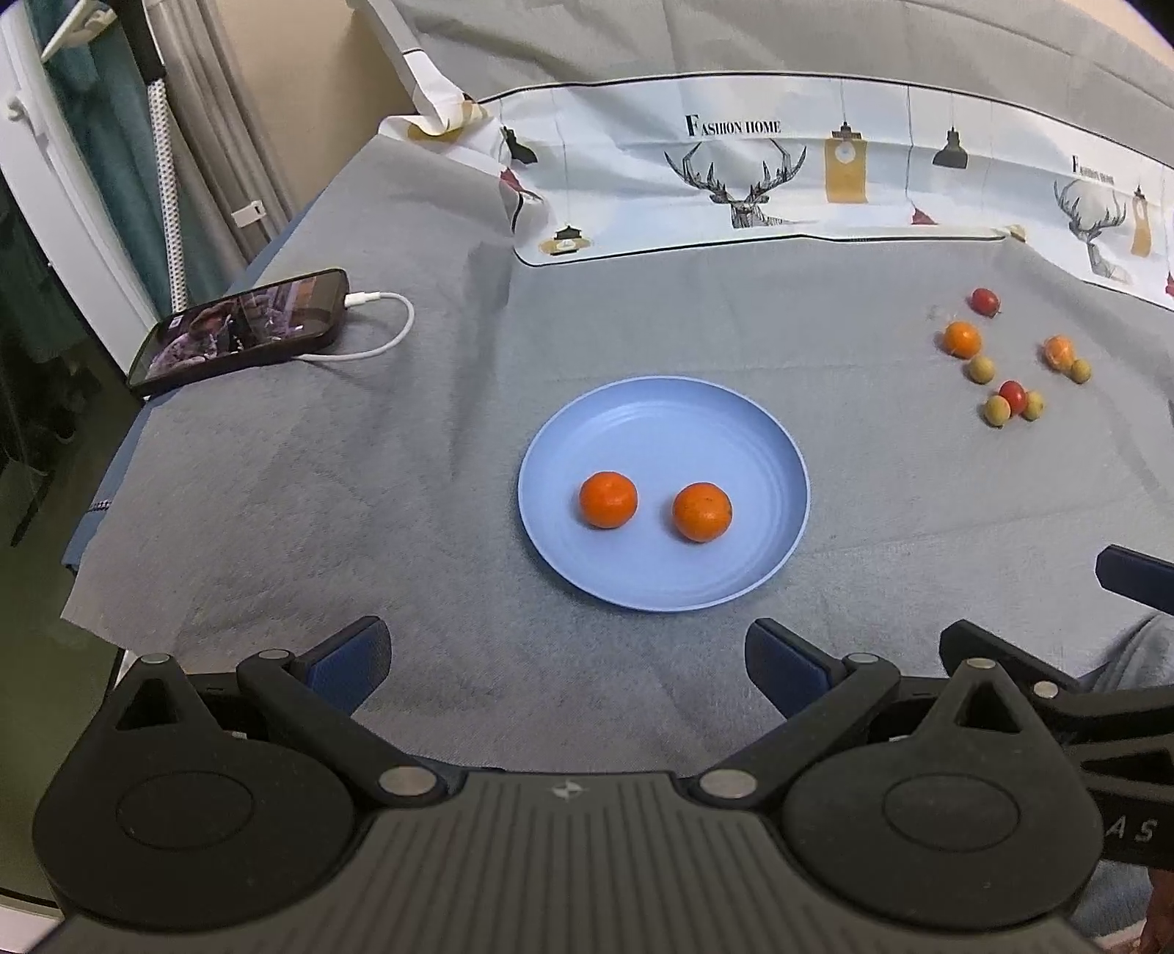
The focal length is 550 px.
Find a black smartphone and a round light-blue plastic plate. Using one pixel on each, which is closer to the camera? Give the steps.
Black smartphone: at (243, 335), depth ≈ 28.6 cm
Round light-blue plastic plate: at (742, 580), depth ≈ 32.7 cm
Depths: 28.6 < 32.7
Answer: black smartphone
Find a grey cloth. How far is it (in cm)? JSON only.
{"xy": [367, 514], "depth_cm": 29.0}
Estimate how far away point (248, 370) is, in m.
0.28
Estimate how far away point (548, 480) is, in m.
0.39
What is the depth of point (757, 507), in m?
0.36
